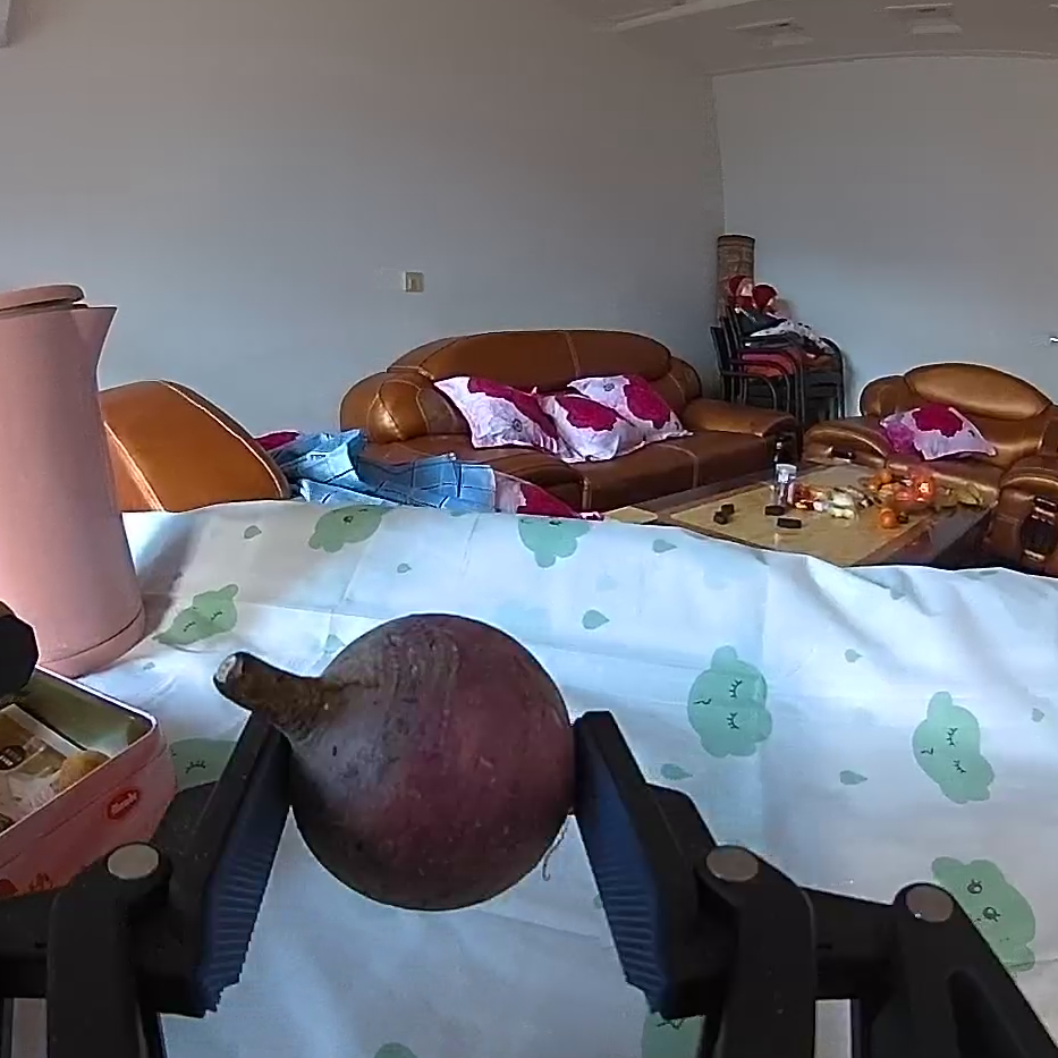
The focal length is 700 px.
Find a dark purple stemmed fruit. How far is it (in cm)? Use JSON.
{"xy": [431, 761], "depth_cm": 9.3}
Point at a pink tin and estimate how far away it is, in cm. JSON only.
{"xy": [125, 803], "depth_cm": 22.4}
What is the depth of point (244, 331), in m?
2.552
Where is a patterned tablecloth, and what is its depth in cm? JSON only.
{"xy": [817, 673], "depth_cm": 31.0}
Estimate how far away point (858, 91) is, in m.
3.000
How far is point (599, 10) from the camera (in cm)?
306.3
